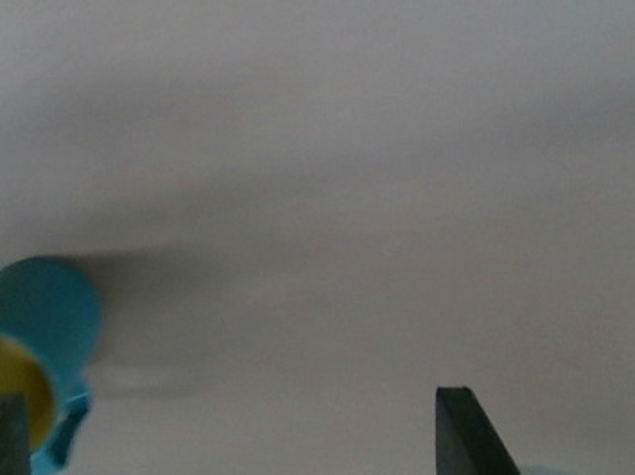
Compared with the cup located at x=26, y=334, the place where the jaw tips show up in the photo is lower.
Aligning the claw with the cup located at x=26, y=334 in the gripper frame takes 11.3 cm left and 5.2 cm down.
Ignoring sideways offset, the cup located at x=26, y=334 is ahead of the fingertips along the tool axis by 17.5 cm.
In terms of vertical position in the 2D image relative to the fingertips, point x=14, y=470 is further down.
